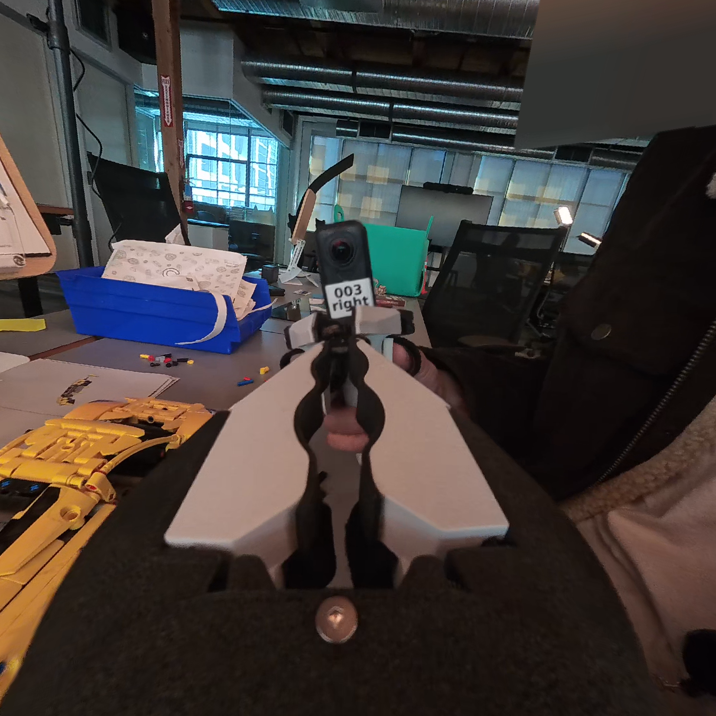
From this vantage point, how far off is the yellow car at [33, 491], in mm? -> about 179 mm
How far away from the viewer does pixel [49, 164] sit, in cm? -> about 376 cm
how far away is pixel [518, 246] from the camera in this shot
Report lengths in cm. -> about 125 cm
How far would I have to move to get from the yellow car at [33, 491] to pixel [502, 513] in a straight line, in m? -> about 0.24 m
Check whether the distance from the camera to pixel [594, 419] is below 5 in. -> nope
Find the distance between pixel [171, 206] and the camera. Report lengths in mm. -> about 1571 mm
